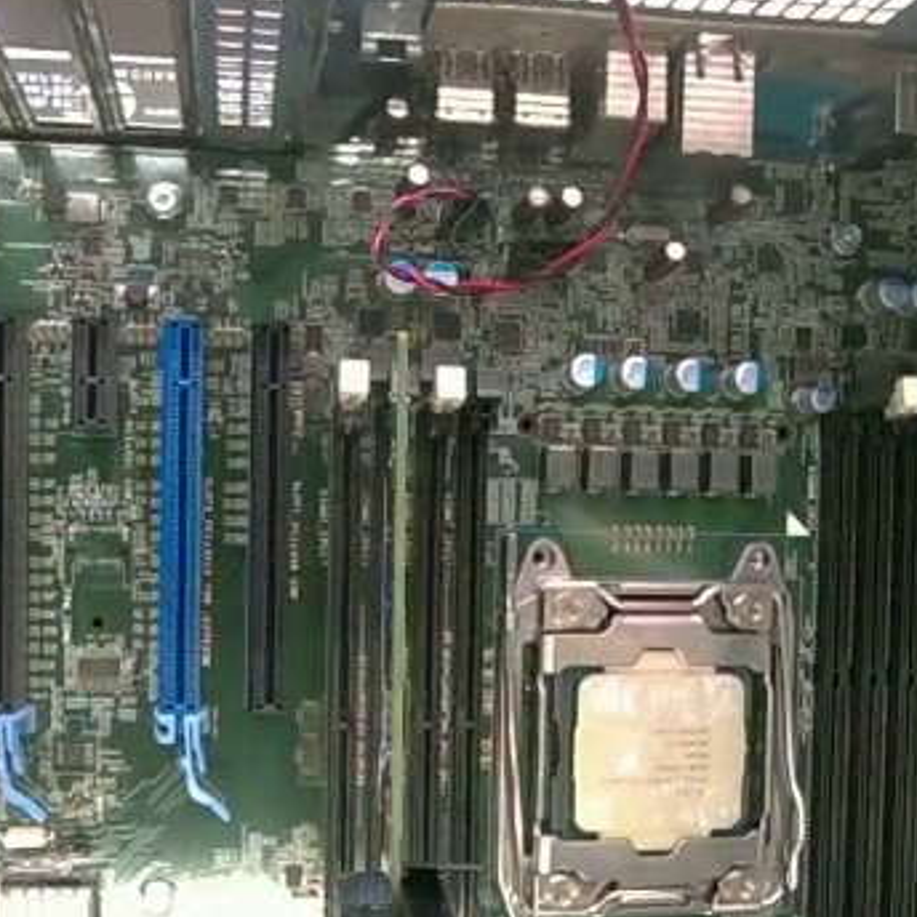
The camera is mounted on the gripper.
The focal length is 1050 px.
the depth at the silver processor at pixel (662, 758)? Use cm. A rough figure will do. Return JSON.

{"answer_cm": 26}

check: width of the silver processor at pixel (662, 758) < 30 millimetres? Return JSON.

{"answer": false}

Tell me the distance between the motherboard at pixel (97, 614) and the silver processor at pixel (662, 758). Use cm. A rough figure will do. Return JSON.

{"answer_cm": 14}

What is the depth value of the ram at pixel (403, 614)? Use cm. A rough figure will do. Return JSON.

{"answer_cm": 24}

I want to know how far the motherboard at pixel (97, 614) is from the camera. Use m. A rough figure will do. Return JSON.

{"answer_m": 0.25}

